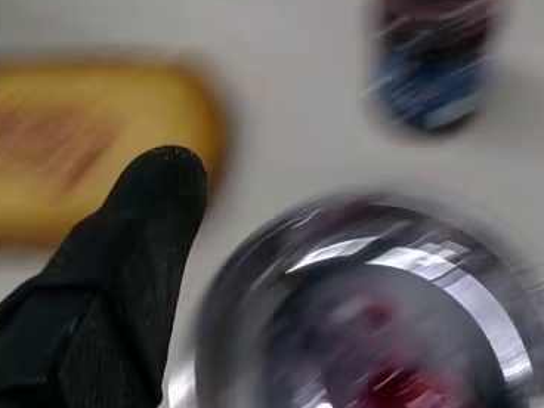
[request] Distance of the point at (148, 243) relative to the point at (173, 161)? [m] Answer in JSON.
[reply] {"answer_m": 0.021}
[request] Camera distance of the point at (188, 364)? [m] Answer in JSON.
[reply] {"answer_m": 0.233}
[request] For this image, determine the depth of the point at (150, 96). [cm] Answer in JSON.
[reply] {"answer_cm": 27.7}
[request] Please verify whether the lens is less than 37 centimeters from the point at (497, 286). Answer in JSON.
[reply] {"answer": true}
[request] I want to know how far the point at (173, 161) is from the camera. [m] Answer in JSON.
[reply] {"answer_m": 0.098}
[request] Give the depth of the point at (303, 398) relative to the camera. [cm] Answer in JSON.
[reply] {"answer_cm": 22.1}
